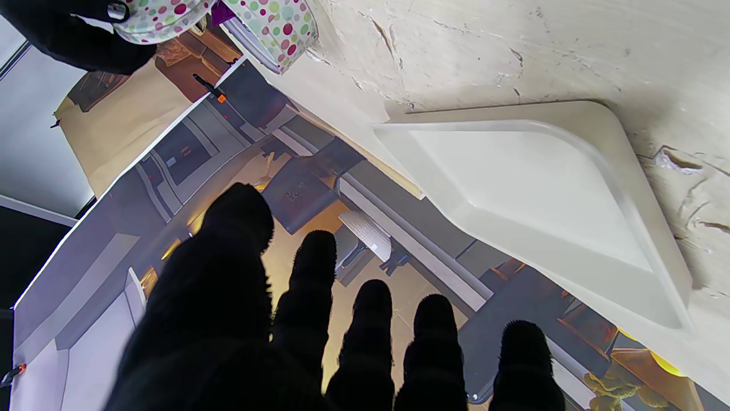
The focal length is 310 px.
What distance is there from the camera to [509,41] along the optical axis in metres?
0.19

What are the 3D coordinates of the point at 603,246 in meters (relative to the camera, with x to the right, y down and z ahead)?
(0.227, 0.031, 0.279)

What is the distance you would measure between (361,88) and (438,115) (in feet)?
0.61

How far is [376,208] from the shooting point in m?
0.65

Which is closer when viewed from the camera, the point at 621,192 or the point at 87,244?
the point at 621,192

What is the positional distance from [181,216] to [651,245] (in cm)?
97.0

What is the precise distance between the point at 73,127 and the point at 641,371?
3.61 m

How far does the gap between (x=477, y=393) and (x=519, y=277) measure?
0.19 m

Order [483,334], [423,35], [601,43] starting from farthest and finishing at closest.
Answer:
[483,334]
[423,35]
[601,43]

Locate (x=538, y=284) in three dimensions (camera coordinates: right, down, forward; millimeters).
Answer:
(293, 115, 488)

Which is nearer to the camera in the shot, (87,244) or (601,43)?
(601,43)

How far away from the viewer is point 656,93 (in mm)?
149

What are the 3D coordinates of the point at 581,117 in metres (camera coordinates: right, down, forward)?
(0.118, -0.048, 0.159)

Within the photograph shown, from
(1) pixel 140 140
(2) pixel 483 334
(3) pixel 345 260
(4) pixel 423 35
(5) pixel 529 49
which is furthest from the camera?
(1) pixel 140 140

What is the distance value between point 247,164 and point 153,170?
0.41m

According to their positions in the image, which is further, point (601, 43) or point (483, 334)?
point (483, 334)

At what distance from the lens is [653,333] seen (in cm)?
37.5

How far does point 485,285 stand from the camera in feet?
1.68

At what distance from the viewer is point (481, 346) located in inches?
18.60

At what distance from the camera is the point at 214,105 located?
3.521ft

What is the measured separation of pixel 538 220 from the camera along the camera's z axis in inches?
13.16

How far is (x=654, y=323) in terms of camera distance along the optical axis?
24.0 cm

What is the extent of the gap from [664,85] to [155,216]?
1.09 m
